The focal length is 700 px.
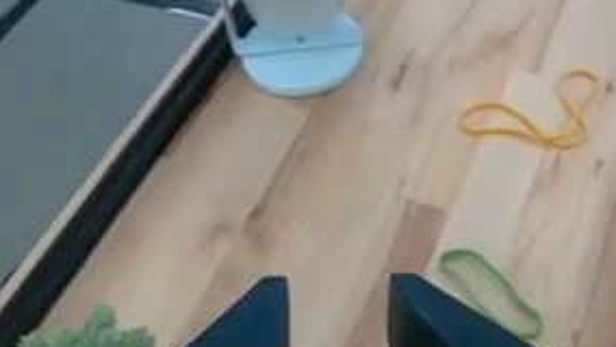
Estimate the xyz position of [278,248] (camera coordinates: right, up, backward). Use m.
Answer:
(-0.021, -0.052, -0.485)

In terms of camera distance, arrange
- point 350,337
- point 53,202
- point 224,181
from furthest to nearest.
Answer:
point 53,202 > point 224,181 > point 350,337

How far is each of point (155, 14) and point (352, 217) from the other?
1.700m

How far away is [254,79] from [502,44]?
20.4 centimetres

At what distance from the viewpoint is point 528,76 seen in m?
0.556

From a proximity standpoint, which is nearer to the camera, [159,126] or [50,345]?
[50,345]

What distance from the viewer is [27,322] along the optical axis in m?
0.467

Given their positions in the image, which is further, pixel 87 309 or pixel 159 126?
pixel 159 126

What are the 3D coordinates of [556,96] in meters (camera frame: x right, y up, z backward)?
(0.188, 0.058, -0.541)

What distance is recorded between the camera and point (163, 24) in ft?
6.608

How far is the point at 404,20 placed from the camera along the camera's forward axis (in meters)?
0.618

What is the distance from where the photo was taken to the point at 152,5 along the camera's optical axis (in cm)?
207.5

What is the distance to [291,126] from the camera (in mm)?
555

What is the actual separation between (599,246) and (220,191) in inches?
10.37

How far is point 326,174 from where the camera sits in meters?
0.522

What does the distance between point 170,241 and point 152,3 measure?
5.620 ft

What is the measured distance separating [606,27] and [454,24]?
0.120 metres

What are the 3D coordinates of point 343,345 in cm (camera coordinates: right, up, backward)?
(2.2, -10.7, -43.5)

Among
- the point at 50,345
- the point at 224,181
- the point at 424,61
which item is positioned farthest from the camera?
the point at 424,61

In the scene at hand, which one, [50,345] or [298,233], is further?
[298,233]

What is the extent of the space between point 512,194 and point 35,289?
33.5 centimetres

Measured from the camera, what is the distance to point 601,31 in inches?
22.77

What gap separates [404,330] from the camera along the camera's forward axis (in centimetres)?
9.4
